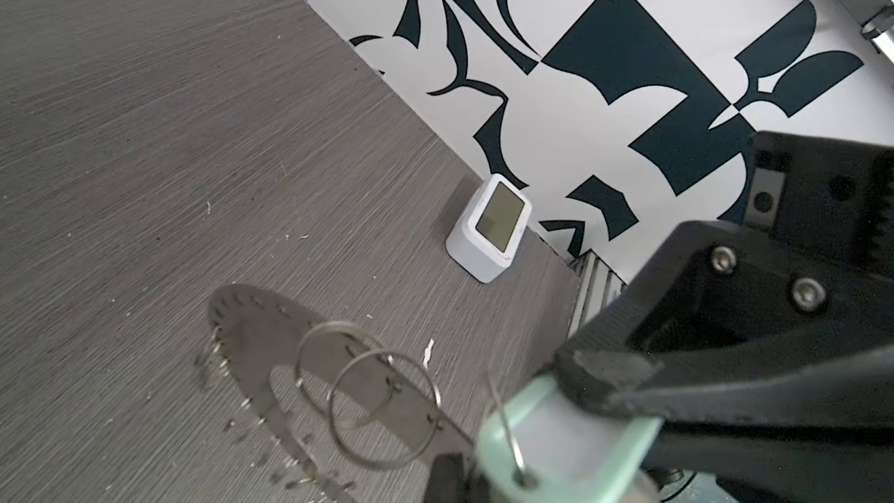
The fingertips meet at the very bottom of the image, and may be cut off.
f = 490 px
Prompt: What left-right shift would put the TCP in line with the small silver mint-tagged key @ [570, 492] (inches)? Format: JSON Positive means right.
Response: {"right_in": 0.7}

